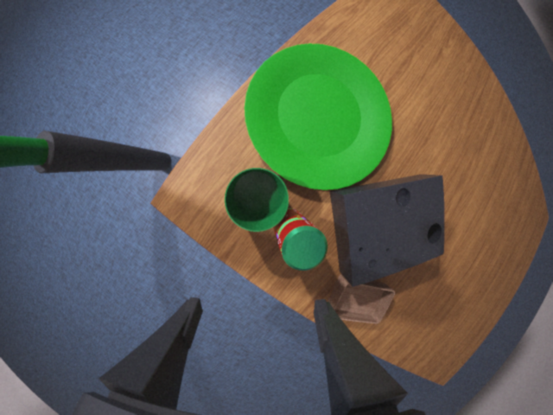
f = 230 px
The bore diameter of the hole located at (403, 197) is 1.2 inches.
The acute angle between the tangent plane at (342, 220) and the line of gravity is 1 deg.
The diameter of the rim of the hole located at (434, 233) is 1.5 inches.
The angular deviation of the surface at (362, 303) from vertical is 90 deg.
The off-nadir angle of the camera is 10 deg.
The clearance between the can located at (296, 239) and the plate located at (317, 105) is 1.6 inches.
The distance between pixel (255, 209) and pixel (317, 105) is 7.9 inches.
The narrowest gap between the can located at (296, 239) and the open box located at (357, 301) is 4.5 inches.
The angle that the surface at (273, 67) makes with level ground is 21 deg.
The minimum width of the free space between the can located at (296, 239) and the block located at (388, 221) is 2.0 inches.
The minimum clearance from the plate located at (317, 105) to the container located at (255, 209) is 0.3 inches.
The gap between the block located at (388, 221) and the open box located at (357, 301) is 0.3 inches.
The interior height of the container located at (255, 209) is 3.1 inches.
